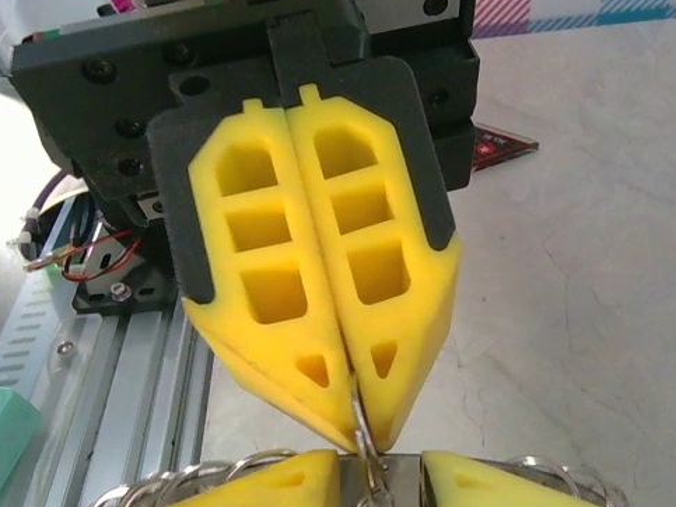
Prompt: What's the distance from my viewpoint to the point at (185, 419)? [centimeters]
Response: 32cm, roughly.

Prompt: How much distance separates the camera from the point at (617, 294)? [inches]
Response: It's 13in away.

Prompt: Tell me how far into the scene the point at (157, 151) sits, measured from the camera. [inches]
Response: The depth is 4in.

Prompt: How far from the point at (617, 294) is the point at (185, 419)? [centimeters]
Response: Around 28cm.

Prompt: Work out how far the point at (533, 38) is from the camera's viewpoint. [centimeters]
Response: Estimated at 60cm.

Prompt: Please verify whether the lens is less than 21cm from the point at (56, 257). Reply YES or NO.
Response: NO

